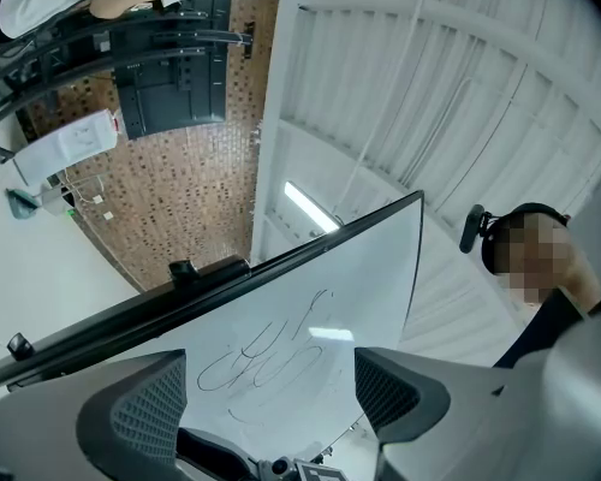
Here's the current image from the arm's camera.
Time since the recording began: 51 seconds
Operator: The scribbled board at (289,342) — depth? Tell me briefly.
Robot: 0.8 feet from the camera.
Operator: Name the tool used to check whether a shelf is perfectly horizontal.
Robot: A spirit level
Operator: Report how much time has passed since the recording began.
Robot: 51 seconds
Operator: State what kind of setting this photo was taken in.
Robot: Indoors, in a room with a brick wall
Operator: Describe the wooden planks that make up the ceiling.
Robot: The ceiling isn't wooden planks; it looks like white ribbed panels.
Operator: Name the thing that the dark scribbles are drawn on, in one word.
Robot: Whiteboard
